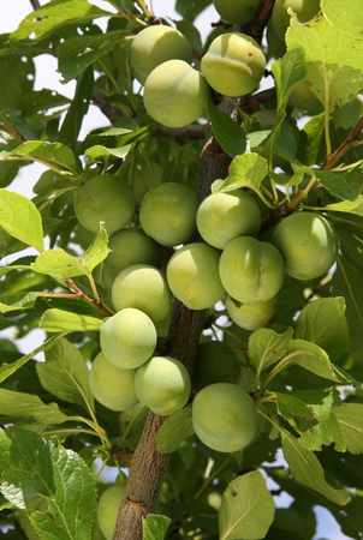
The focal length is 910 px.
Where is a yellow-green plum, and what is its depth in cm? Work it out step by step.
Position in the image: (225, 417)
Edge pixels: (209, 385), (240, 449)
Size in the image = sqrt((240 - 209)^2 + (449 - 385)^2) = 71 px
Actual size ≈ 3.7 cm
Distance from the camera = focal length * actual size / size in the image = 910 * 3.7 / 71 = 47.4 cm
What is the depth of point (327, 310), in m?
0.494
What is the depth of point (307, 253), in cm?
46.8
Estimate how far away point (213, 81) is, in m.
0.496
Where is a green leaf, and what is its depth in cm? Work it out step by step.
Position in the image: (309, 469)
Edge pixels: (281, 430), (341, 504)
Size in the image = sqrt((341 - 281)^2 + (504 - 430)^2) = 95 px
Actual size ≈ 5.3 cm
Distance from the camera = focal length * actual size / size in the image = 910 * 5.3 / 95 = 50.8 cm
